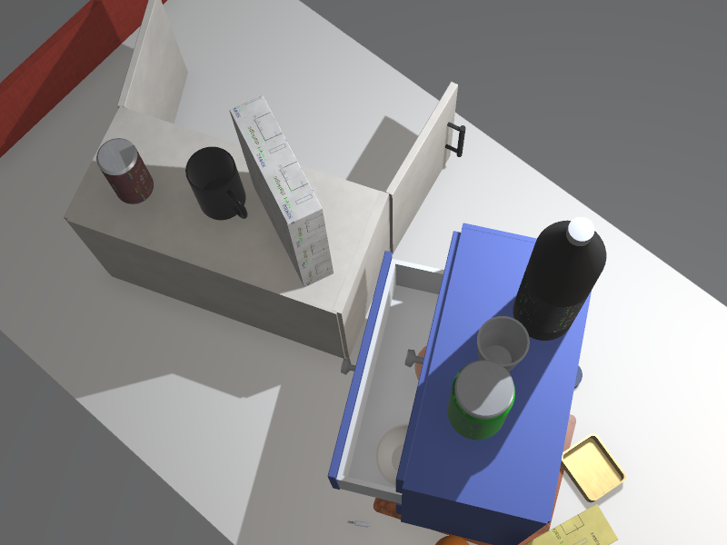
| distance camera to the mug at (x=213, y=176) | 168 cm |
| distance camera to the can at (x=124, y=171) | 157 cm |
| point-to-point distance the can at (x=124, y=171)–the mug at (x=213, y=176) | 16 cm |
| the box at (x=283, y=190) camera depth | 139 cm |
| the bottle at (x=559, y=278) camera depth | 119 cm |
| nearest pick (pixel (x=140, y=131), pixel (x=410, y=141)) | Pixel (x=140, y=131) |
